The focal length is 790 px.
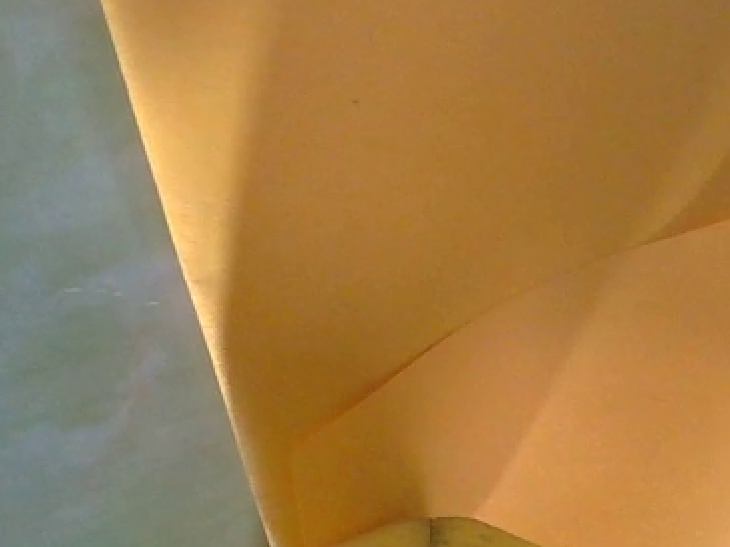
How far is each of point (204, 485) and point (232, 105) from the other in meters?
0.037

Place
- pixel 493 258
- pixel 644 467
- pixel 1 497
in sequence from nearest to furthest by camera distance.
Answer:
pixel 1 497
pixel 493 258
pixel 644 467

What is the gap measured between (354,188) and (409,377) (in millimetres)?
23

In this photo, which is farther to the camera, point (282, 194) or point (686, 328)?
point (686, 328)

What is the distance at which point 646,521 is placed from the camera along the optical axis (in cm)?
11.6

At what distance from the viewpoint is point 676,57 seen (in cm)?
9.8

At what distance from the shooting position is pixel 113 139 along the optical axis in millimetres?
67

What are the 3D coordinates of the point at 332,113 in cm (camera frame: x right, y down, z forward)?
(-0.3, -1.5, 7.7)

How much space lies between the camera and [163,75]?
68 millimetres

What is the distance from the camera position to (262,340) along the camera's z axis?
0.257 feet

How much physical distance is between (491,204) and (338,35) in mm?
26

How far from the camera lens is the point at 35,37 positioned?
62 mm

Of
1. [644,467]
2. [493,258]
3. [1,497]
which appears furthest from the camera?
[644,467]

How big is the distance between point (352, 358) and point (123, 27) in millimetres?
39

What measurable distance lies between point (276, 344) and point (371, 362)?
1.2cm

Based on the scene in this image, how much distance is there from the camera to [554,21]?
87 mm

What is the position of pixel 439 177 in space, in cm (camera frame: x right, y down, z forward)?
(0.8, -1.0, 8.4)

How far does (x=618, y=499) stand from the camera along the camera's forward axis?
111 mm

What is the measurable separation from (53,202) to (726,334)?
3.75 inches

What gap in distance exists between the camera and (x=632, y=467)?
0.111 m

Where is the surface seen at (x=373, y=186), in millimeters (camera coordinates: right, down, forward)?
(1, -9, 81)

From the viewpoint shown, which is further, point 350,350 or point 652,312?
point 652,312
